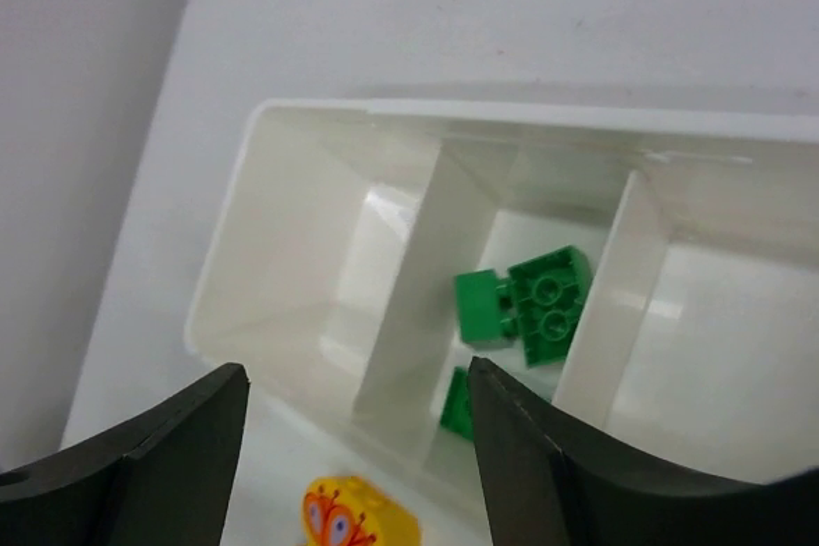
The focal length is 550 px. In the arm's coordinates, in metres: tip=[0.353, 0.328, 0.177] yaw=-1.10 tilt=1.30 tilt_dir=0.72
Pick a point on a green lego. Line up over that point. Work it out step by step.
Green lego: at (548, 284)
Spot straight below the gripper: (566, 418)
Offset right in the image ≈ 0.010 m, after correcting for the viewing angle (in raw pixels, the point is left of the landing spot)
Offset up in the image ≈ 0.053 m
Image right, in the arm's axes = (cos(yaw), sin(yaw)) = (cos(-1.10), sin(-1.10)) = (0.454, -0.891)
Image up, in the arm's axes = (-sin(yaw), cos(yaw)) = (0.891, 0.454)
Move = offset right * image right + offset up * image up = 0.010 * (0.454, -0.891) + 0.053 * (0.891, 0.454) = (0.052, 0.015) m
Goal = tip + move = (0.353, 0.328) + (0.052, 0.015) = (0.405, 0.343) m
Distance to move = sqrt(0.052^2 + 0.015^2) = 0.054 m
Lined up before the move (within 0.02 m)? 0.054 >= 0.02, so no
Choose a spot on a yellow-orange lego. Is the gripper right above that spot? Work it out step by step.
Yellow-orange lego: at (362, 535)
Spot straight below the gripper: (566, 418)
Offset right in the image ≈ -0.101 m
Offset up in the image ≈ -0.052 m
Image right, in the arm's axes = (cos(yaw), sin(yaw)) = (cos(-1.10), sin(-1.10)) = (0.454, -0.891)
Image up, in the arm's axes = (-sin(yaw), cos(yaw)) = (0.891, 0.454)
Move = offset right * image right + offset up * image up = -0.101 * (0.454, -0.891) + (-0.052) * (0.891, 0.454) = (-0.092, 0.066) m
Goal = tip + move = (0.353, 0.328) + (-0.092, 0.066) = (0.261, 0.394) m
Distance to move = sqrt((-0.092)^2 + 0.066^2) = 0.113 m
Lined up (within 0.02 m)? 0.113 >= 0.02, so no
